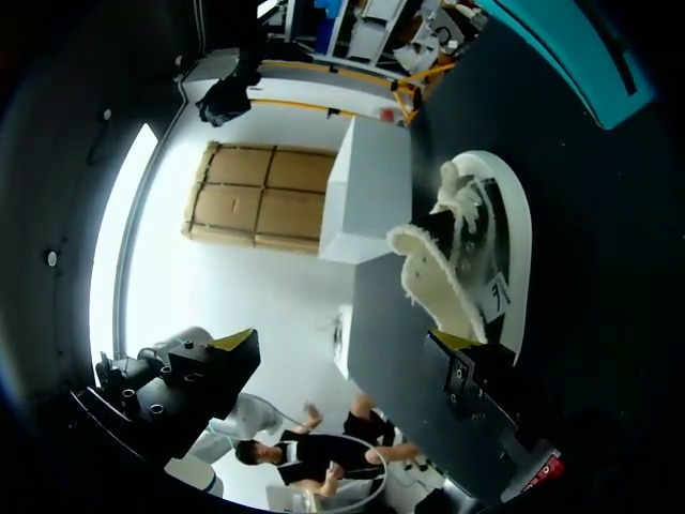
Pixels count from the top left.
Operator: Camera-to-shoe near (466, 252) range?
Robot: I'd say 160 mm.
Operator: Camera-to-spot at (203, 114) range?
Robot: I'd say 1182 mm.
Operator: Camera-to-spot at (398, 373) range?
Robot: I'd say 389 mm.
